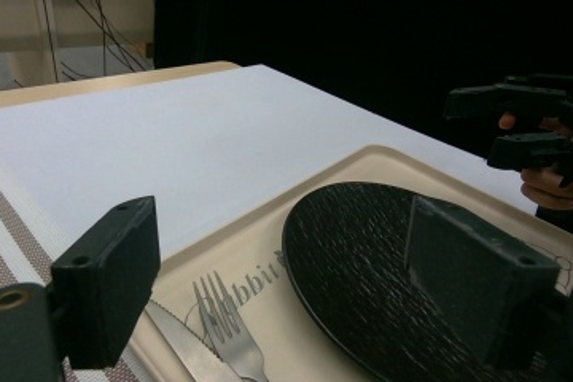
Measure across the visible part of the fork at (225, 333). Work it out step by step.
Actual size ~ 2.3 cm
Edges: (212, 341), (244, 323)
Size in pixels = sqrt((244 - 212)**2 + (341 - 323)**2) = 37 px
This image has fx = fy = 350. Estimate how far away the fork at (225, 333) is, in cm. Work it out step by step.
Depth = focal length * actual size / size in pixels = 350 * 2.3 / 37 = 21.8 cm
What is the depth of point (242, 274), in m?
0.25
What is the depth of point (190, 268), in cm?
25.0
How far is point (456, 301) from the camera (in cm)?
7.9
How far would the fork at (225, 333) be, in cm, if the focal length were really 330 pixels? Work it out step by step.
Depth = focal length * actual size / size in pixels = 330 * 2.3 / 37 = 20.5 cm
